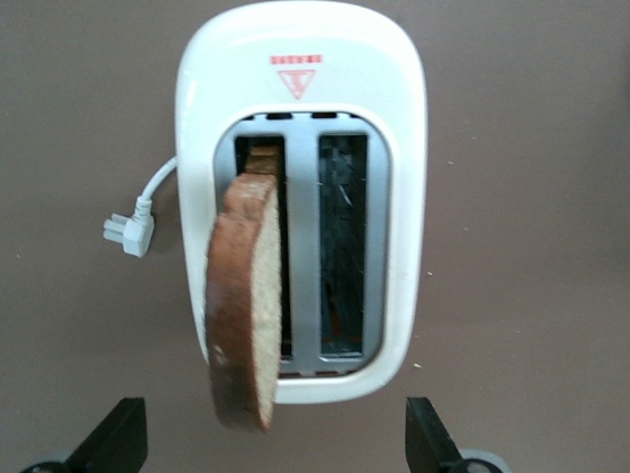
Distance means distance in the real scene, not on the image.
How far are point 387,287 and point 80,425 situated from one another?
39.0 centimetres

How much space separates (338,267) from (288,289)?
0.031 m

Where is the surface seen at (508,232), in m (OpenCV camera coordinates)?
(0.179, -0.004, 0.410)

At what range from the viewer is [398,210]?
0.745 ft

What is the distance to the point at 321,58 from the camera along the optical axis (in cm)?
20.3

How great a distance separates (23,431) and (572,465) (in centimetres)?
60.0

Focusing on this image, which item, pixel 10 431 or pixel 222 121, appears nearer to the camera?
pixel 222 121

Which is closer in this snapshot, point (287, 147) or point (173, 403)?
point (287, 147)

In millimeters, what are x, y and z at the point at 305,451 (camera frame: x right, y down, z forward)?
(-11, 234, 473)

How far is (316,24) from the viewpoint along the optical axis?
0.200 metres

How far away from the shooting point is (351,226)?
0.800 feet

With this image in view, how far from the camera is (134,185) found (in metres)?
0.376

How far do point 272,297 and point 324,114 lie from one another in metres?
0.092

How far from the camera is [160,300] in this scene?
1.344 ft

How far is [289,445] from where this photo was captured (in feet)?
1.539

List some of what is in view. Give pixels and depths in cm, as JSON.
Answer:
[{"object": "red warning triangle", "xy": [296, 79], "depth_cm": 20.5}]

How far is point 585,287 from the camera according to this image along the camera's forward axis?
1.414 ft
